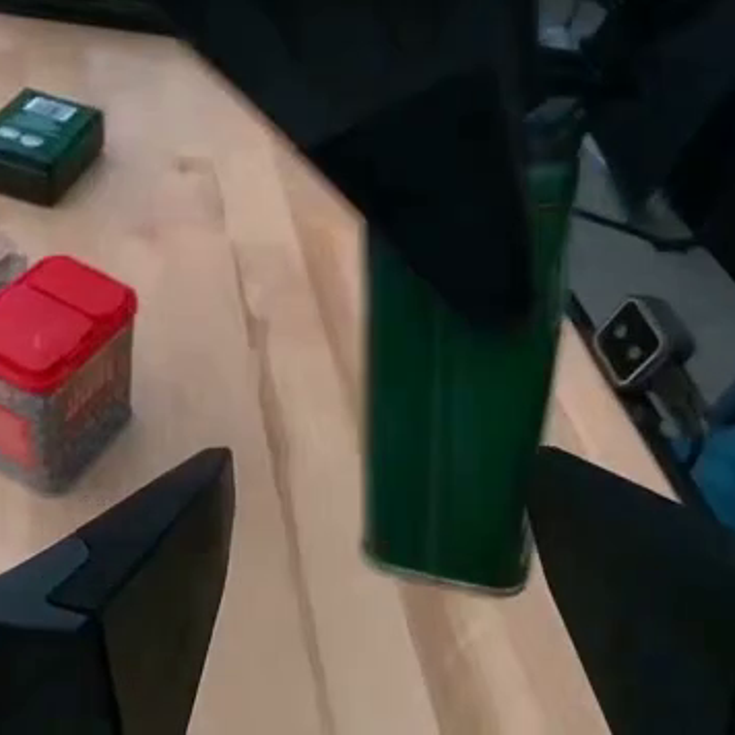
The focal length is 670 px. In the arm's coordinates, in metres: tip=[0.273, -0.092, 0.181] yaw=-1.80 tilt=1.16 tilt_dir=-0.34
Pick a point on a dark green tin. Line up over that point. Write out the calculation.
Dark green tin: pixel (459, 374)
Spot straight below the gripper: below the picture
Gap right in the picture ≈ 0.010 m
Gap up in the picture ≈ 0.011 m
Picture right, in the arm's axes = (cos(yaw), sin(yaw)) = (cos(-1.80), sin(-1.80)) = (-0.227, -0.974)
Picture up, in the arm's axes = (-sin(yaw), cos(yaw)) = (0.974, -0.227)
Move = gap right × picture right + gap up × picture up = 0.010 × (-0.227, -0.974) + 0.011 × (0.974, -0.227) = (0.008, -0.012) m
Target = tip + move = (0.273, -0.092) + (0.008, -0.012) = (0.281, -0.104) m
Length of the move = √(0.008² + (-0.012)²) = 0.014 m
Already lined up (within 0.02 m)? 0.014 < 0.02, so yes
